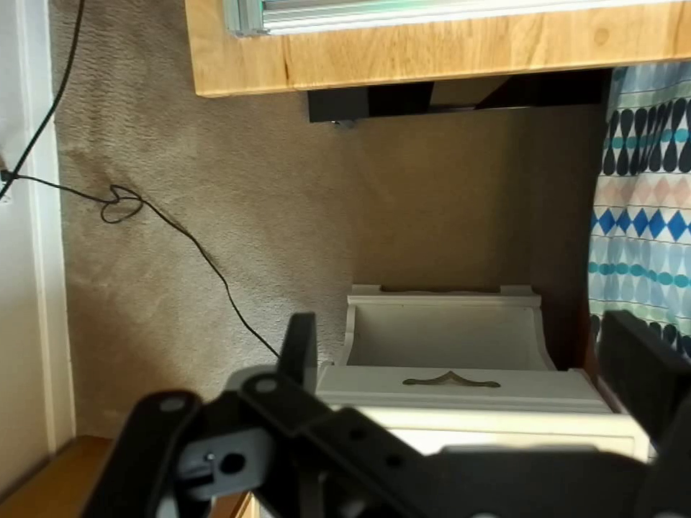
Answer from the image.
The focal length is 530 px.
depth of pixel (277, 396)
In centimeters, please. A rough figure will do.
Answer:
11cm
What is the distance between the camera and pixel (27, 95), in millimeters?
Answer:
1358mm
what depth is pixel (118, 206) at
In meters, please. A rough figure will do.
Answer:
1.44m
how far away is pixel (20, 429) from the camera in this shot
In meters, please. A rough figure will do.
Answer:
1.39m
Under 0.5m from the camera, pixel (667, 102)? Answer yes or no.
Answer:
No
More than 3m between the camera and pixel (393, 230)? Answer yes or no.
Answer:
No
